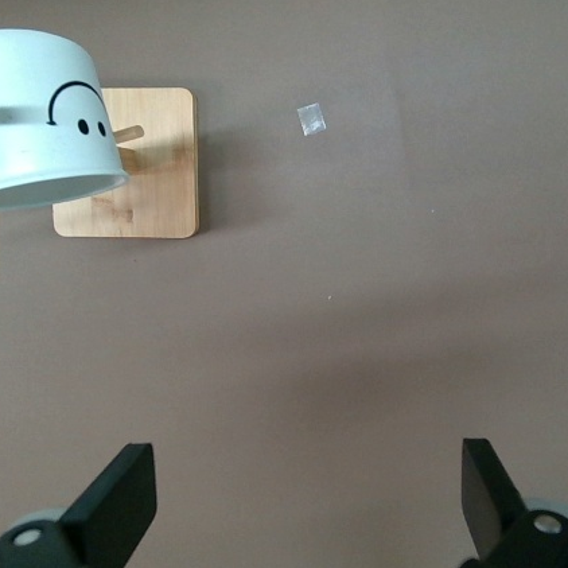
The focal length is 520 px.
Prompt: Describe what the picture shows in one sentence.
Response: A pale cup with a simple black face drawn on it hangs upside down on a wooden stand with a square base, on a plain brownish-grey surface, with two black gripper fingers at the bottom of the view.

Prompt: I need to know whether the small pale scrap located at <311, 121> is less than 90 cm from the hand's fingertips. Write 1 for yes and 0 for no.
Response: 1

Prompt: The cup located at <28, 124>: how far in front of the fingers, along the direction the hand points (cm)? Roughly is fine.
Response: Around 13 cm.

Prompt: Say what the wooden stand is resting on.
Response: A plain brownish-grey surface

Prompt: how much do we translate the arm in the plane at right angles to the fingers to target the cup located at <28, 124>
I need it in cm. Roughly is fine.
Response: Left: 17 cm / up: 12 cm.

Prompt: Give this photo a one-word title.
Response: Mug

